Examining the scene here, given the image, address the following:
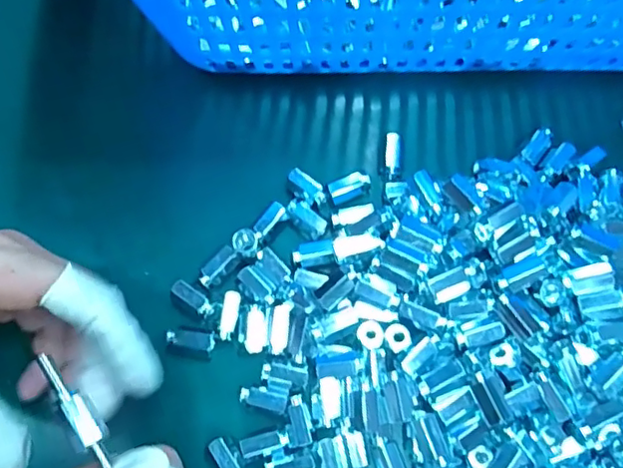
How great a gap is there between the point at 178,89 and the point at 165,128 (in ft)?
0.078

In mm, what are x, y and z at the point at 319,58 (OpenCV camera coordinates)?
(4, -87, 290)

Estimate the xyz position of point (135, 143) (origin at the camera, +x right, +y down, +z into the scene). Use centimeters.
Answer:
(-9.2, -4.7, 30.6)

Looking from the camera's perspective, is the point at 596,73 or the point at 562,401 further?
the point at 596,73

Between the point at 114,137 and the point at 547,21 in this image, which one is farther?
the point at 114,137

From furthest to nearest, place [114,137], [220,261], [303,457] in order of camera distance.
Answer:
1. [114,137]
2. [220,261]
3. [303,457]

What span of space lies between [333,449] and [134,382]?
90mm

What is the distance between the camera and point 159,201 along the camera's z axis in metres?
0.300

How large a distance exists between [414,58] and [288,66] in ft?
0.210

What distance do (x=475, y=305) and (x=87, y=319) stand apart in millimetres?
164

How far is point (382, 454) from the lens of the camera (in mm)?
252

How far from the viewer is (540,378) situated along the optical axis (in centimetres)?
25.0

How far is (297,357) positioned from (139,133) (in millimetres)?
144

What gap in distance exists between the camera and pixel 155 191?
30.1 cm

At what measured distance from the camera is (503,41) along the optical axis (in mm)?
273

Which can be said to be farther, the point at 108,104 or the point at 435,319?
the point at 108,104

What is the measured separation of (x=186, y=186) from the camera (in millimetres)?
299

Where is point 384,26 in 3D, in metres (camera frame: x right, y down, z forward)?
(0.032, -0.091, 0.258)

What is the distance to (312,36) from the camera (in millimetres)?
265

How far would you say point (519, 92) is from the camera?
0.314m

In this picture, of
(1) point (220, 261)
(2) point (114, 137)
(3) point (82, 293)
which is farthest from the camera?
(2) point (114, 137)

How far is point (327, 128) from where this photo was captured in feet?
1.052

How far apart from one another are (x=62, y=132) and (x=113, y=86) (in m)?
0.036
